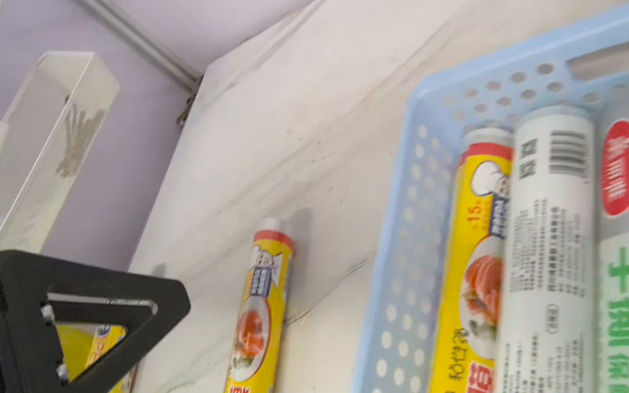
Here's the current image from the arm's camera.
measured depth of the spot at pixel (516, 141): 31.2 centimetres
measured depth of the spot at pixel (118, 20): 84.5 centimetres
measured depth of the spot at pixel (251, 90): 70.7 centimetres
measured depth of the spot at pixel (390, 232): 29.0 centimetres
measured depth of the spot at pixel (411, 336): 28.8 centimetres
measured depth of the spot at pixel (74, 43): 82.3 centimetres
